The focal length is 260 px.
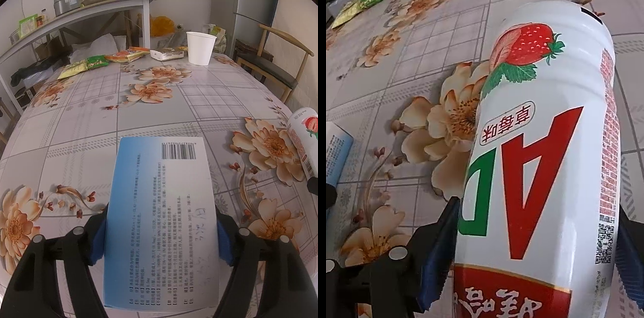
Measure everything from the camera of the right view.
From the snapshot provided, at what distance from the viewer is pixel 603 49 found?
0.108 meters

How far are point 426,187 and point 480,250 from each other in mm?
90

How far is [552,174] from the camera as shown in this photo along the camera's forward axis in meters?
0.079

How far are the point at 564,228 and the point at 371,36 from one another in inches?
14.74

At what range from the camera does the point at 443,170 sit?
0.535ft

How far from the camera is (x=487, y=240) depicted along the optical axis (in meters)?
0.081

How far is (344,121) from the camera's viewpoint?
0.243 m

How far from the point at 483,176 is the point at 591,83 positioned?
0.055 m

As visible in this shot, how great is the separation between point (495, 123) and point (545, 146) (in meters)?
0.023

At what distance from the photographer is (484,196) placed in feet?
0.286

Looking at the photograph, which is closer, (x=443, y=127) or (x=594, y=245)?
(x=594, y=245)

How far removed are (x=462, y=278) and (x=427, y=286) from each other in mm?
13

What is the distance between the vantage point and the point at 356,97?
0.254 meters

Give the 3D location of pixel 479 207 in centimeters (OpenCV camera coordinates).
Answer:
(-0.2, 1.6, 8.7)

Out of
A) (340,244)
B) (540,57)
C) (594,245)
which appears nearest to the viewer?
(594,245)

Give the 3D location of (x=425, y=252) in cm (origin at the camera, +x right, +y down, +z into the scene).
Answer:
(-2.1, 3.2, 8.4)

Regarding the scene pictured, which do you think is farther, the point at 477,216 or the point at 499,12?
the point at 499,12

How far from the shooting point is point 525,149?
3.35 inches

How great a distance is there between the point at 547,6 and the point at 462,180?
109 millimetres

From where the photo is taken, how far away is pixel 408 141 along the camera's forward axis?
18.8cm

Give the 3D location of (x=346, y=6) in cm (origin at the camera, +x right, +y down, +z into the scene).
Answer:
(-33.1, -32.0, 44.4)

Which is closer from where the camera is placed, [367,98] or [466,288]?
[466,288]

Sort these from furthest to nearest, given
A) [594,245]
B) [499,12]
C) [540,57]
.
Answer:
[499,12] > [540,57] > [594,245]
